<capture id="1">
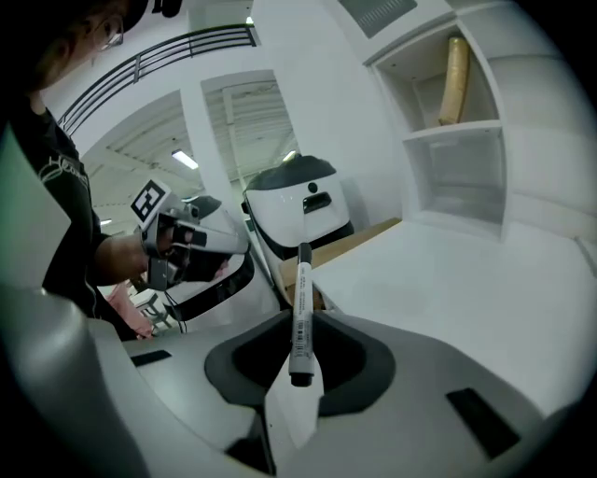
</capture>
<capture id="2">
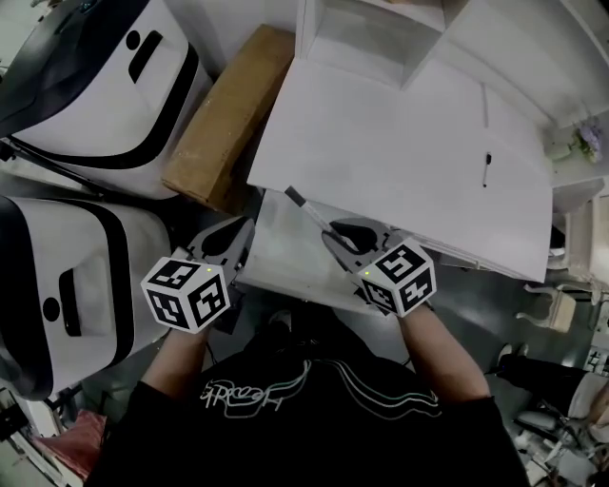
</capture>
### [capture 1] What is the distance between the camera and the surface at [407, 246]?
11.6 inches.

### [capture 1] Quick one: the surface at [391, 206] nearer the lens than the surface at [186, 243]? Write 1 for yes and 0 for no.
0

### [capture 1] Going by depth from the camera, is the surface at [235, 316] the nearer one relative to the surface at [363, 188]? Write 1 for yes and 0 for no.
1

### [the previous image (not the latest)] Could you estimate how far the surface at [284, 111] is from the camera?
93.5 inches.

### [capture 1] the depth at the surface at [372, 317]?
6.9 inches.

